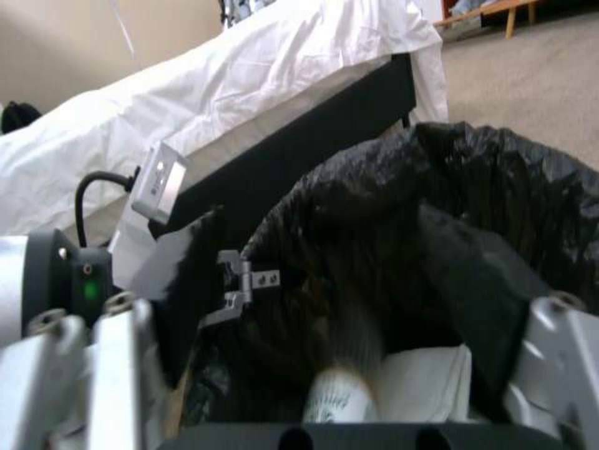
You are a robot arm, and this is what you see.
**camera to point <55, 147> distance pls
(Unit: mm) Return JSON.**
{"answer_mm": 588}

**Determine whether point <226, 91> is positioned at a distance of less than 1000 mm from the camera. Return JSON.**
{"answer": true}

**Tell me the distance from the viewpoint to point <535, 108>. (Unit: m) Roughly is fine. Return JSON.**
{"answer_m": 1.11}

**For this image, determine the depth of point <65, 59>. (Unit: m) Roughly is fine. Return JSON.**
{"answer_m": 2.86}

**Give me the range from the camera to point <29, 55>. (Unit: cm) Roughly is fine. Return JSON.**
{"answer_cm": 273}

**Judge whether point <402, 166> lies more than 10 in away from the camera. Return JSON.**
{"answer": false}

